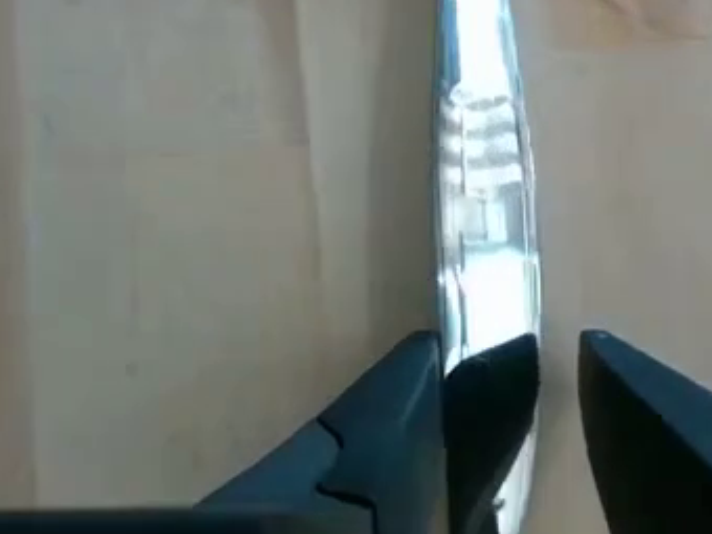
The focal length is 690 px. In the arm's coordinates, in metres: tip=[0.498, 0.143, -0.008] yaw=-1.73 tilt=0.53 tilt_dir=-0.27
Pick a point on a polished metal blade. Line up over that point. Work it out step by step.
Polished metal blade: pixel (486, 170)
Going straight down, the gripper lands at: (526, 369)
Error right in the picture ≈ -0.008 m
Error up in the picture ≈ 0.028 m
Picture right, in the arm's axes = (cos(yaw), sin(yaw)) = (cos(-1.73), sin(-1.73)) = (-0.159, -0.987)
Picture up, in the arm's axes = (-sin(yaw), cos(yaw)) = (0.987, -0.159)
Move = error right × picture right + error up × picture up = -0.008 × (-0.159, -0.987) + 0.028 × (0.987, -0.159) = (0.029, 0.003) m
New position = tip + move = (0.498, 0.143) + (0.029, 0.003) = (0.527, 0.146) m
Distance to move = √(0.029² + 0.003²) = 0.029 m
Lined up before the move (within 0.02 m)? 0.029 ≥ 0.02, so no
